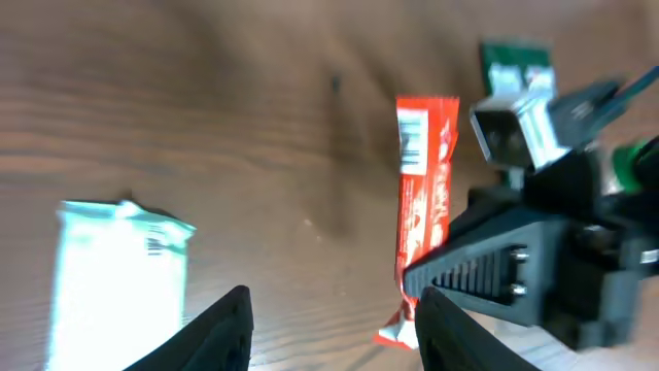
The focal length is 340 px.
Q1. At what distance from the camera does the pale packet at (118, 278) appear in centimeters?
A1. 22.3

Q2. Estimate how far the pale packet at (118, 278) lies from the surface at (452, 186) in the physical scene. (Unit: centimeters)
A2. 34.1

Q3. is the surface at (324, 319) behind the surface at (452, 186) depth-wise
A3. no

Q4. Let me know the depth of the surface at (559, 114). (Unit: centimeters)
A4. 16.8

